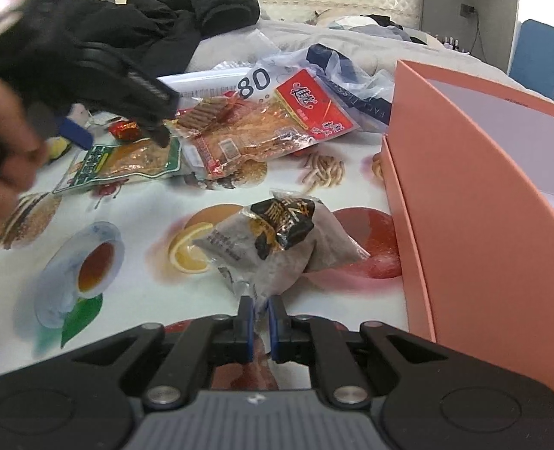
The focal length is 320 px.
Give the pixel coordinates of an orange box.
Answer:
(467,202)

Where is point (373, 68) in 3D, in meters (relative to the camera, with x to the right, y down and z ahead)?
(0.192, -0.304, 0.550)

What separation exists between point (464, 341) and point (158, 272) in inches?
7.20

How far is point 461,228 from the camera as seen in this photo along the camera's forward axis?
0.404ft

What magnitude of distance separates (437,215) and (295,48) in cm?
50.5

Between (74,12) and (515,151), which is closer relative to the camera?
(515,151)

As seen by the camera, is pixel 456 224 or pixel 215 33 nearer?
pixel 456 224

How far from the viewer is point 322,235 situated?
165mm

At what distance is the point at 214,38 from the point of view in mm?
543

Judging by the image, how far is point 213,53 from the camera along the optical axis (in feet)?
1.697

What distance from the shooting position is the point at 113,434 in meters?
0.040

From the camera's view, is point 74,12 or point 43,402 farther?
point 74,12

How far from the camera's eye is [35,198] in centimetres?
27.0

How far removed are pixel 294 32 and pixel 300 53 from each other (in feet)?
1.106

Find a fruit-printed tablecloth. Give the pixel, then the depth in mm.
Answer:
(16,347), 140 mm

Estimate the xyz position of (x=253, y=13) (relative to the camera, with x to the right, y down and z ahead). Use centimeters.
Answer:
(-4.2, -43.7, 55.5)

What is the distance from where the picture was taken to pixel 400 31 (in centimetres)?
100.6

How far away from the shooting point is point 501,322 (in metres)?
0.081

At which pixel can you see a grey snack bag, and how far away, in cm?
(273, 240), 15.5 cm

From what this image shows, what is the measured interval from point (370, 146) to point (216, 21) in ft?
1.396
